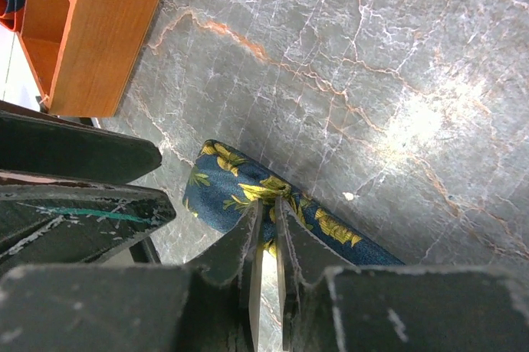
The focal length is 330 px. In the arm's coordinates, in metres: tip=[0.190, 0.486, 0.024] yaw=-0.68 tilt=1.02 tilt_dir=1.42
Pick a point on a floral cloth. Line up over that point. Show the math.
Floral cloth: at (230, 180)
Going straight down, the gripper lands at: (290, 202)
Gap right in the picture ≈ -0.019 m
Gap up in the picture ≈ 0.011 m
Picture right, in the arm's axes = (cos(yaw), sin(yaw)) = (cos(-0.68), sin(-0.68)) = (0.778, -0.629)
Picture up, in the arm's axes = (-sin(yaw), cos(yaw)) = (0.629, 0.778)
Move = gap right × picture right + gap up × picture up = -0.019 × (0.778, -0.629) + 0.011 × (0.629, 0.778) = (-0.008, 0.021) m
Goal = tip + move = (0.190, 0.486) + (-0.008, 0.021) = (0.182, 0.507) m
Distance to move = √((-0.008)² + 0.021²) = 0.022 m
Already lined up (within 0.02 m)? 0.022 ≥ 0.02, so no
